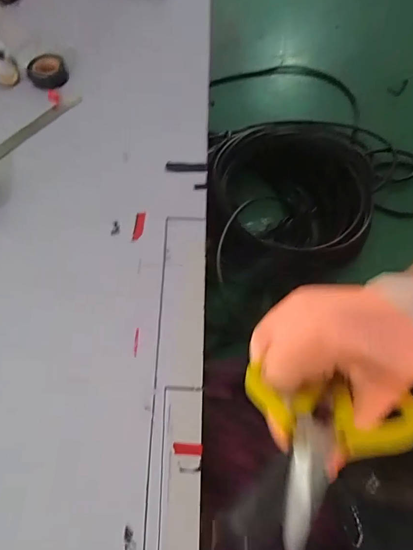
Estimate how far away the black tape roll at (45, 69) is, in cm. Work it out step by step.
Endpoints: (25, 71), (68, 71)
True size ~ 5.9 cm
Apparent size = 68 - 25 = 43 px
Focal length ~ 380 px
Distance from the camera = focal length * true size / apparent size = 380 * 5.9 / 43 = 52.1 cm
